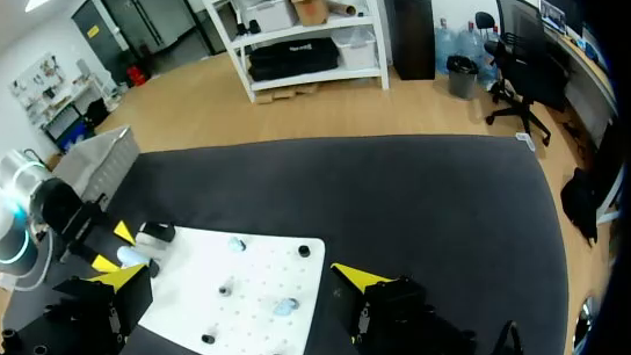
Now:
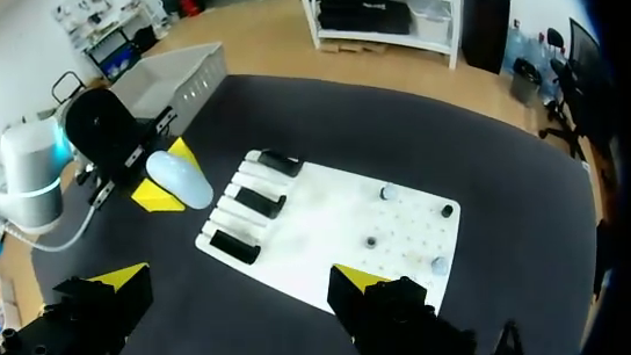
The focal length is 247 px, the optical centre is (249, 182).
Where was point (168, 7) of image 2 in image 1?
[117, 78]
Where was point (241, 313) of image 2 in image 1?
out of view
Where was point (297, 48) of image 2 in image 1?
[233, 105]
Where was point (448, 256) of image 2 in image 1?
[310, 296]
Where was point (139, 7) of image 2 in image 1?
[89, 80]
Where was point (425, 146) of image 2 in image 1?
[290, 190]
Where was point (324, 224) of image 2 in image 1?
[190, 279]
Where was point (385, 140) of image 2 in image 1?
[251, 194]
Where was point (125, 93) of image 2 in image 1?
[66, 174]
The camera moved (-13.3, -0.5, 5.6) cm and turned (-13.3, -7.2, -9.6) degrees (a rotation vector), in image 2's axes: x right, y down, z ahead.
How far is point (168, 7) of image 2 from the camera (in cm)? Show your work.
Match in image 1: (117, 78)
Lens distortion: too large to triangulate
Depth by eye ≈ 349.7 cm
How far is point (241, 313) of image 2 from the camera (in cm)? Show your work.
Match in image 1: out of view, so can't triangulate
Depth by eye ≈ 24.3 cm
